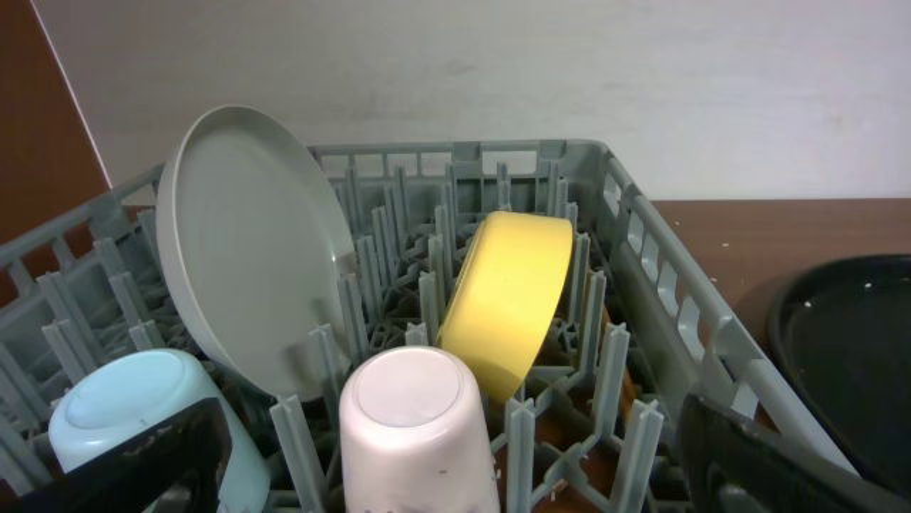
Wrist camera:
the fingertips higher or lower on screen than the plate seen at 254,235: lower
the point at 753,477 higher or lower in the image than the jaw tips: lower
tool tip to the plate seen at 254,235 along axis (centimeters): 19.4
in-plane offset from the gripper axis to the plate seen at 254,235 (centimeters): left: 12.6 and down: 4.3
